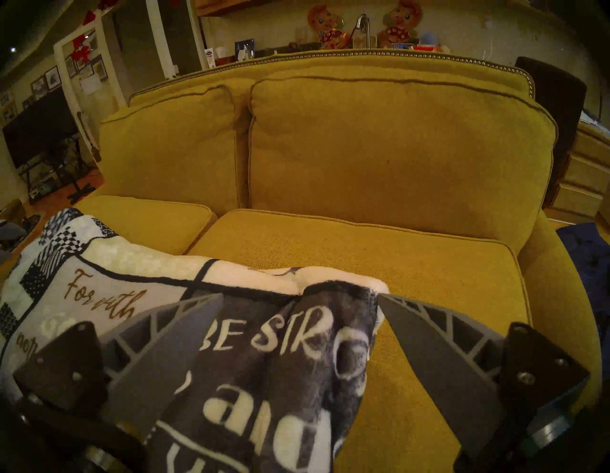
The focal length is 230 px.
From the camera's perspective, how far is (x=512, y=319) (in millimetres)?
250

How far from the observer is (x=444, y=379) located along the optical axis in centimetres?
6.2

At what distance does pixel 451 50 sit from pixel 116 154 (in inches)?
80.48

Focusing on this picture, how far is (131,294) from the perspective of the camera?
0.807 ft

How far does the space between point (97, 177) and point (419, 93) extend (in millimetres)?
3994

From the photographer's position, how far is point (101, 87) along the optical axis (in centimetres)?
243.6

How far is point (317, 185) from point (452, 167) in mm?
237

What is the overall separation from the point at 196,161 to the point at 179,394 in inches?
20.41

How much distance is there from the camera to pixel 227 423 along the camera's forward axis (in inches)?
5.22

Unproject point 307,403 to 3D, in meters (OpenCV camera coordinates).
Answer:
(0.003, 0.091, 0.116)

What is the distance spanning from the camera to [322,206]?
45.4 cm

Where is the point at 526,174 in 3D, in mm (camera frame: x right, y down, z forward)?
(390, -103, 328)

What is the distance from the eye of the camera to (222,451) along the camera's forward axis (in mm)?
119

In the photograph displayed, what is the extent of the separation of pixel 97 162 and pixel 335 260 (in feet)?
13.245

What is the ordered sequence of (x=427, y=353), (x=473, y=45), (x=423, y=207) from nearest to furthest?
1. (x=427, y=353)
2. (x=423, y=207)
3. (x=473, y=45)

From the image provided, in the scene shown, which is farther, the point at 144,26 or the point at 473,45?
the point at 144,26

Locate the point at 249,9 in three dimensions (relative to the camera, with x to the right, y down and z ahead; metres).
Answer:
(-0.413, -1.834, 1.573)

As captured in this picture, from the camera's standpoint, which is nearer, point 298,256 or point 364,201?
point 298,256

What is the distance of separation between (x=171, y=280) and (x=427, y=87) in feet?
1.617

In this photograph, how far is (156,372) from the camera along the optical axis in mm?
67

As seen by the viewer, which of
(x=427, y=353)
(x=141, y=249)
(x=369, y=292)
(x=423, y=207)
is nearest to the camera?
(x=427, y=353)

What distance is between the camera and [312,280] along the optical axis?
19.5 centimetres

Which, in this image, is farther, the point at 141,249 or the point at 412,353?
the point at 141,249
